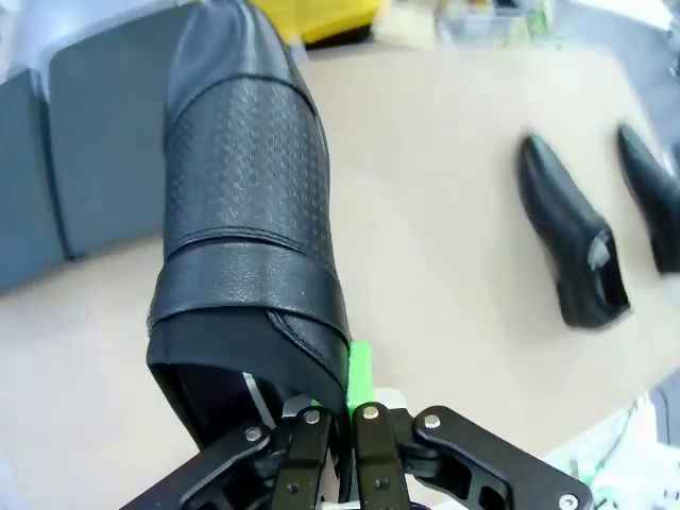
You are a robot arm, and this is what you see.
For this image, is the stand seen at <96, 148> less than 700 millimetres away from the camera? Yes
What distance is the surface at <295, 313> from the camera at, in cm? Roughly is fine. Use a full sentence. The surface at <295, 313> lies at roughly 12 centimetres from the camera.
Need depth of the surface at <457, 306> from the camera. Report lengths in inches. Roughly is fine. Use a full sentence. Looking through the camera, the surface at <457, 306> is about 18 inches away.
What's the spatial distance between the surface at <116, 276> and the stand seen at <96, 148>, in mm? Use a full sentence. The estimated distance from the stand seen at <96, 148> to the surface at <116, 276> is 154 millimetres.
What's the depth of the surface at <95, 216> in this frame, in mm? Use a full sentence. Seen from the camera, the surface at <95, 216> lies at a depth of 349 millimetres.
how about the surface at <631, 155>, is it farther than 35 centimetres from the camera Yes
